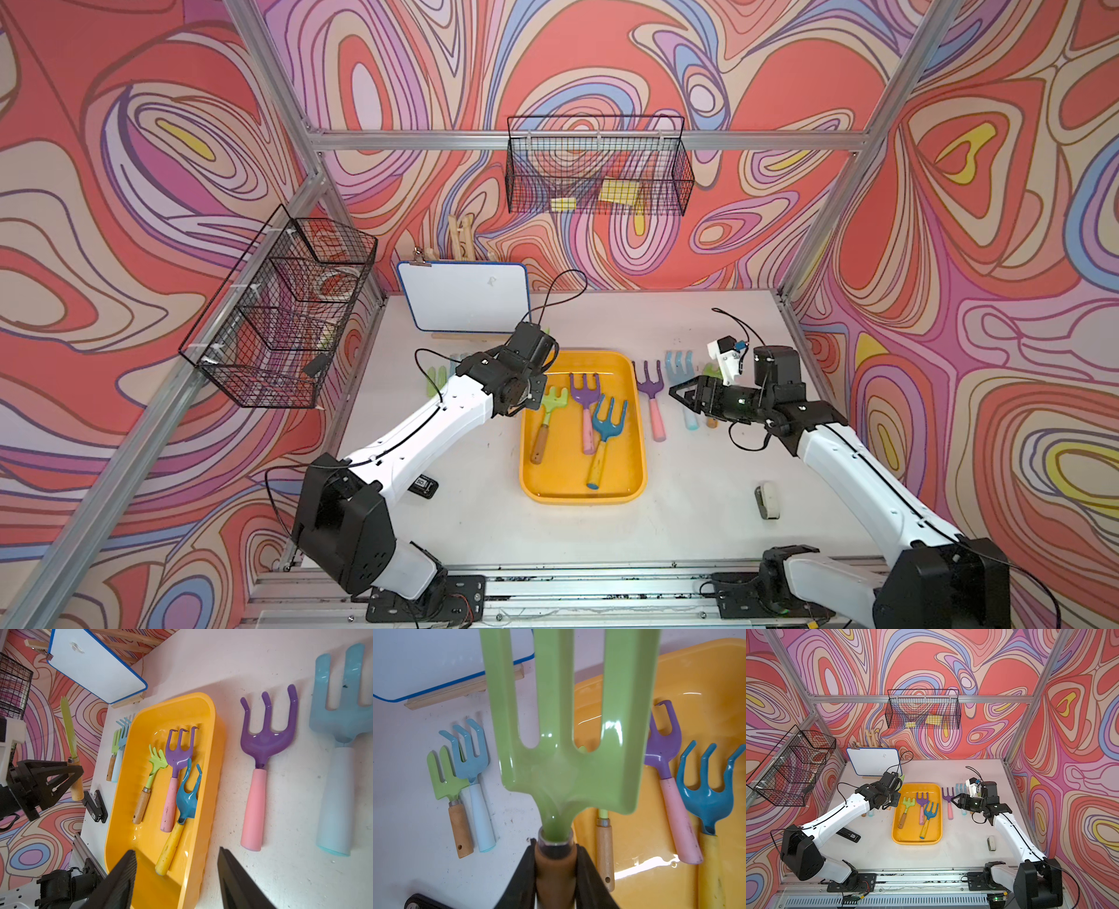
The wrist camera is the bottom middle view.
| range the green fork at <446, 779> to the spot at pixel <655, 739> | 354 mm |
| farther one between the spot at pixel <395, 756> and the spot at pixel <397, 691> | The spot at pixel <395, 756> |
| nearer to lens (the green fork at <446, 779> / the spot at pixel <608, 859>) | The spot at pixel <608, 859> |
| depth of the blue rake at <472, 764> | 274 mm |
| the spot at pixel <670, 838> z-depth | 230 mm |
